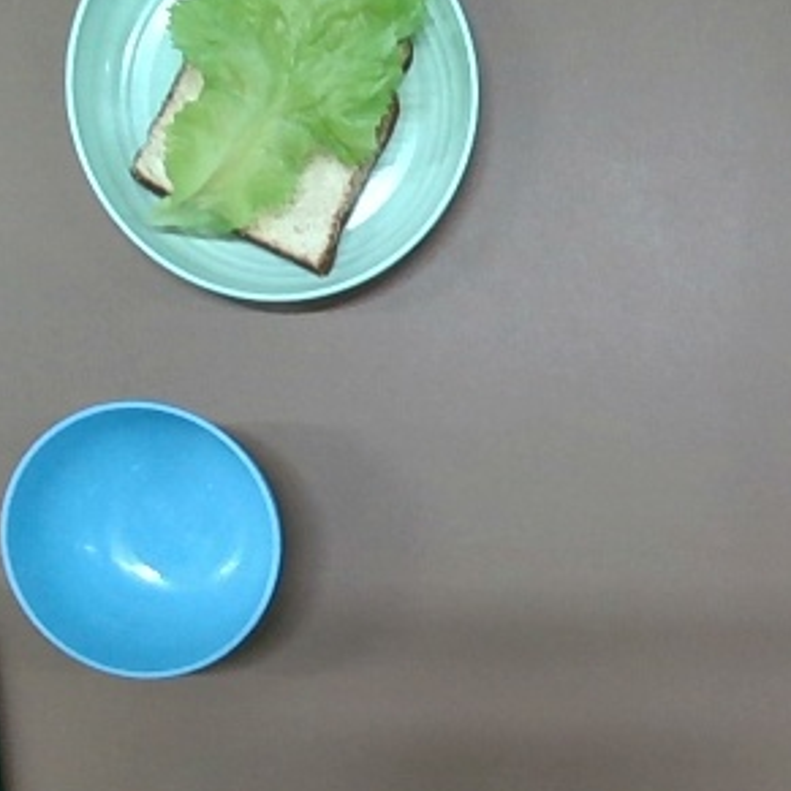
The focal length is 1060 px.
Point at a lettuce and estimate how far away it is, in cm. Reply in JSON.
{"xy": [300, 17], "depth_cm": 49.9}
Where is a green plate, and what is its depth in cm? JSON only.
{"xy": [123, 63], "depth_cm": 51.4}
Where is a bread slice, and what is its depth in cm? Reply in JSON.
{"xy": [305, 229], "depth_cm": 51.6}
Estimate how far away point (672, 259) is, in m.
0.537
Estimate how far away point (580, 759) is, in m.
0.573
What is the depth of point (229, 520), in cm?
54.1
